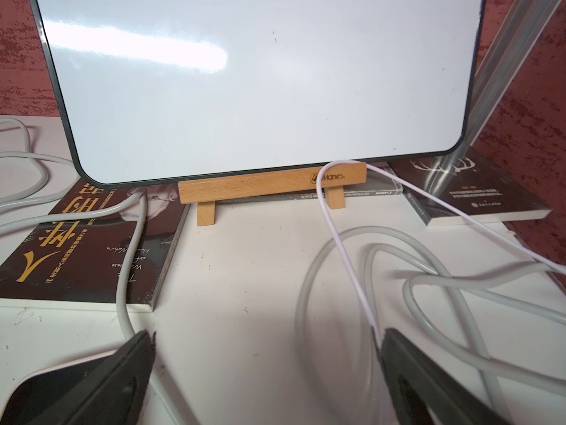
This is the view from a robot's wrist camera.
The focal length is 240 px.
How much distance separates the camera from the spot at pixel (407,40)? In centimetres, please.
Close to 25 centimetres.

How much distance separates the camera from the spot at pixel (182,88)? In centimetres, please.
Looks like 21 centimetres.

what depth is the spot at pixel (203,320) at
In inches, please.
It's 8 inches away.

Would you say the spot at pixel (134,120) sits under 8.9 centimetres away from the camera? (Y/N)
N

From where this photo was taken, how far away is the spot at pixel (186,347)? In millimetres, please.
About 177 millimetres from the camera.

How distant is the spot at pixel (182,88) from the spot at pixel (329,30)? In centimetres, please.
About 15 centimetres apart.

